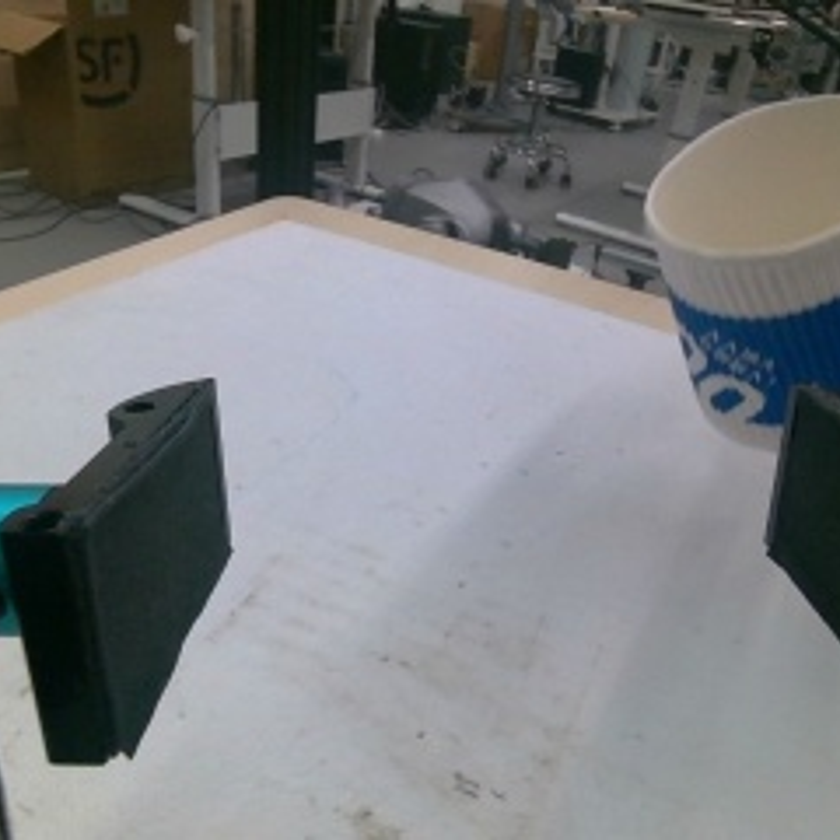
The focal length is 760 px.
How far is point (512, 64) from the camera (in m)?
4.496
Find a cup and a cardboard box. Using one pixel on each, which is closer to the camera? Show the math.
Cup: pixel (782, 201), depth ≈ 23.9 cm
Cardboard box: pixel (103, 64), depth ≈ 218.1 cm
Comparison: 23.9 < 218.1
Answer: cup
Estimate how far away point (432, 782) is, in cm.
22.1
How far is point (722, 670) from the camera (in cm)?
27.2
